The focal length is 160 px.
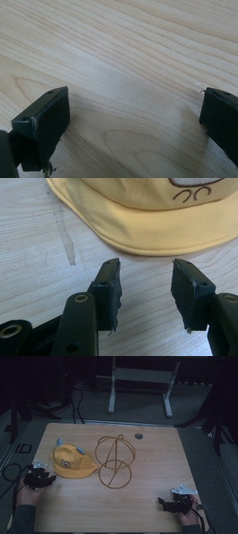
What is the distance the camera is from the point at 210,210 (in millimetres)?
138

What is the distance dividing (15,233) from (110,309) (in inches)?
5.70

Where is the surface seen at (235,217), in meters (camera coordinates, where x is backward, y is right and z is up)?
(-0.146, 0.112, 0.048)

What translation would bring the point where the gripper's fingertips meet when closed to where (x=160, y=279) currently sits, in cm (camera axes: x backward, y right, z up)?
(-3.1, 1.8, -0.5)

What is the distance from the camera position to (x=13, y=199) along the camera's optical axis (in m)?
0.18

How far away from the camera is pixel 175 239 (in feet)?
0.46

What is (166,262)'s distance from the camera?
0.15m

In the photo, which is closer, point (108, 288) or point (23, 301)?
point (108, 288)

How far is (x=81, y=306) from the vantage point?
0.224ft

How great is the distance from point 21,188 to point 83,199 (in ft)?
0.31

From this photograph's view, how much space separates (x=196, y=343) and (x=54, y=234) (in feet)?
0.53

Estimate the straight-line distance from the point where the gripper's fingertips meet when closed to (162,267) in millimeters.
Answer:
42

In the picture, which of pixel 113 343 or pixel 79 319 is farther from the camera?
pixel 113 343

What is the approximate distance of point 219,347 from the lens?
0.06 metres

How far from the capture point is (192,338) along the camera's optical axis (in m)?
0.12

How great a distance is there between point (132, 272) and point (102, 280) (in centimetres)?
7.0

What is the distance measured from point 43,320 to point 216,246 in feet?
0.56

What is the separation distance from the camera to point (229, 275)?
0.457 ft

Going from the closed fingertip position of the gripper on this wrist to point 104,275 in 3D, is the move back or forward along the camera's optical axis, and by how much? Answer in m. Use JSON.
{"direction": "back", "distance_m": 0.026}

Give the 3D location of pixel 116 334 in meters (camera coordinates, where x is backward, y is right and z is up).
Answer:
(-0.129, -0.002, -0.054)

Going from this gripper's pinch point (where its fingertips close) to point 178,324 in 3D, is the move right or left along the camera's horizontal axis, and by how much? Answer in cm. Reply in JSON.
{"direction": "right", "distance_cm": 3.0}

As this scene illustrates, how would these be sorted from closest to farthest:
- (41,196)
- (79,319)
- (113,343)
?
(79,319), (113,343), (41,196)

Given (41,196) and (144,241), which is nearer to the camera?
(144,241)

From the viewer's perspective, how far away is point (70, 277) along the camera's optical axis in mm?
149

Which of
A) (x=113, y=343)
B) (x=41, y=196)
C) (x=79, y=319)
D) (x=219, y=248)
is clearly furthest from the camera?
(x=41, y=196)

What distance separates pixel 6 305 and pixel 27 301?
0.70 inches

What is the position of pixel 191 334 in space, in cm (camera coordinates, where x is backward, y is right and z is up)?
(-12.5, 5.9, -5.5)
